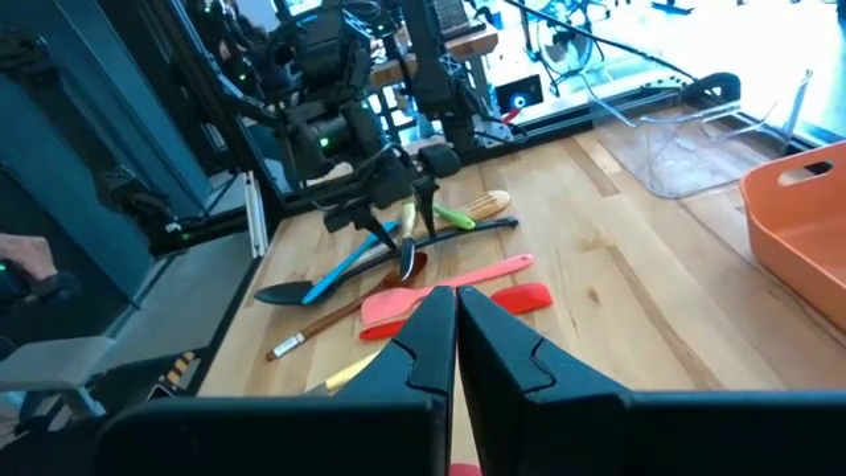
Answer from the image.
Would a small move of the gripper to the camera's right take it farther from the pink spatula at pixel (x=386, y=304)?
Yes
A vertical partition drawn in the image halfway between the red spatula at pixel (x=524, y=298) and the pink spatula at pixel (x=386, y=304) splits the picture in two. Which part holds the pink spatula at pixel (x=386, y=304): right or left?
Left
